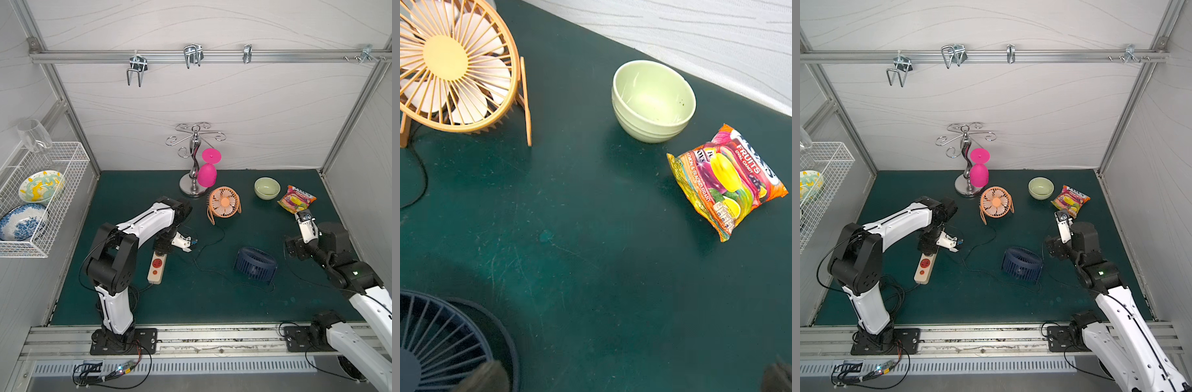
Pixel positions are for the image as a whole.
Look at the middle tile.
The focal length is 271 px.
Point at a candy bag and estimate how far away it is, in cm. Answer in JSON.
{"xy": [727, 177], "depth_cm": 36.1}
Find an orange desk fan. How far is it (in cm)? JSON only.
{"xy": [440, 61], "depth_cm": 27.2}
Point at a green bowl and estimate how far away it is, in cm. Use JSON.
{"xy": [653, 99], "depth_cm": 42.7}
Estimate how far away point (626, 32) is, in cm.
51.1
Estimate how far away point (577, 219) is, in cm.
33.4
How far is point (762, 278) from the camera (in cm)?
36.6
